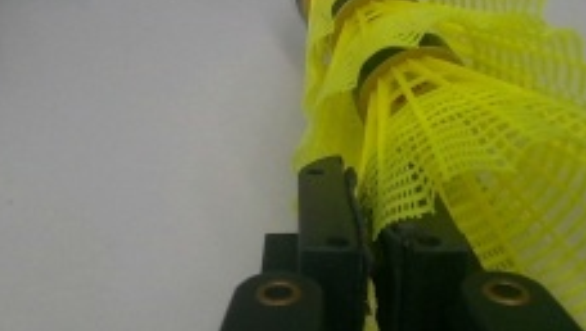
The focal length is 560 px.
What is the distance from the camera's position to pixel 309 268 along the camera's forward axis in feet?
0.247

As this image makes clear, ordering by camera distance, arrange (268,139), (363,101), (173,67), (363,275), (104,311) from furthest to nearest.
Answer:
(173,67)
(268,139)
(104,311)
(363,101)
(363,275)

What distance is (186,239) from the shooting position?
0.482 feet

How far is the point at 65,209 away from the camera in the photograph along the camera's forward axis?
15.9 centimetres

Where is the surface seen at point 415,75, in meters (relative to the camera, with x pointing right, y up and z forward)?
(0.022, 0.016, 0.098)

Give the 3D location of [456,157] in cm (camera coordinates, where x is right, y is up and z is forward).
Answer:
(2.5, 0.1, 8.5)

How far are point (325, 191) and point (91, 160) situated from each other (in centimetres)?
10.2

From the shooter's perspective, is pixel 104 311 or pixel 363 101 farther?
pixel 104 311

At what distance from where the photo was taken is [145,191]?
0.521 feet

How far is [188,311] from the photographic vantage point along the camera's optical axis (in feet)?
0.441

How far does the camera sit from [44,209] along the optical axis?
16.0 centimetres

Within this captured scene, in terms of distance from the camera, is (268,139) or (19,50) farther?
(19,50)

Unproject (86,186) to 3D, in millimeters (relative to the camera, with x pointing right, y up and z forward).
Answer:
(-60, -6, 163)

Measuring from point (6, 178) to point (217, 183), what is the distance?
0.215 feet

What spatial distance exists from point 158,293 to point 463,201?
76 mm

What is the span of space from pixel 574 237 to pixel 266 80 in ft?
0.338

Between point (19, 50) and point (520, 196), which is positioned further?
point (19, 50)

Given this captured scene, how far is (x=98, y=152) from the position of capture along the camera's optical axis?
6.70 inches

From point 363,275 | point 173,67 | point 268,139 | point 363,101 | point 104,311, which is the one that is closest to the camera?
point 363,275

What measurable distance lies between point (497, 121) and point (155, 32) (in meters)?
0.148

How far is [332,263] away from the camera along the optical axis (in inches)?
2.94

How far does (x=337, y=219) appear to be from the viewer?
82 mm

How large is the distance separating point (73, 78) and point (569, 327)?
0.176 metres
